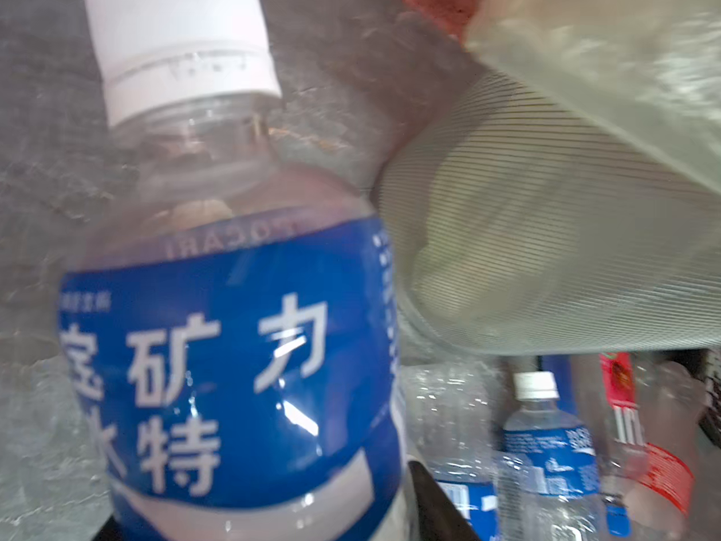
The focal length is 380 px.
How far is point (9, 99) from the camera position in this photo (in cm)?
21.7

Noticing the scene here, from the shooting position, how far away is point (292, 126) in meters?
0.35

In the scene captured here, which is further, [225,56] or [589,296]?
[589,296]

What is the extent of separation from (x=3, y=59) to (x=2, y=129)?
0.05m

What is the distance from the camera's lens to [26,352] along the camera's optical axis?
0.19 metres

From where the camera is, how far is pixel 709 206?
0.662 feet

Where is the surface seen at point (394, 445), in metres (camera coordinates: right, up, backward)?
(0.005, -0.030, -0.074)

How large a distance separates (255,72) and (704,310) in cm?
25.0

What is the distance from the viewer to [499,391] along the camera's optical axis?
0.41 metres

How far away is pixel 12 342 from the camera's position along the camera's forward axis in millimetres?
190

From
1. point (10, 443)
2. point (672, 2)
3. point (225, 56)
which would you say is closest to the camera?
point (225, 56)

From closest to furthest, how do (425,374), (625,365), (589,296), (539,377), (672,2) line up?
(672,2), (589,296), (425,374), (539,377), (625,365)

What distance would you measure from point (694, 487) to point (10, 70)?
81.0cm

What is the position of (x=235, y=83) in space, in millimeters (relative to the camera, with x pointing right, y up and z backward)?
(-22, 31, -65)

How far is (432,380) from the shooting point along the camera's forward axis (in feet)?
1.21

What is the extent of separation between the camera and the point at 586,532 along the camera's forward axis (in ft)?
1.12

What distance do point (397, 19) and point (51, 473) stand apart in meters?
0.54

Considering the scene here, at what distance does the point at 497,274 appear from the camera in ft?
0.99

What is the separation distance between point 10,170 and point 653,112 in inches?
12.99

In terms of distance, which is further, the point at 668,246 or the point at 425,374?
the point at 425,374

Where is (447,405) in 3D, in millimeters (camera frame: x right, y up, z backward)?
(73, -113, -369)

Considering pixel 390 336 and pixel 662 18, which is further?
pixel 662 18

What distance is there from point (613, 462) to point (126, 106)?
0.45m
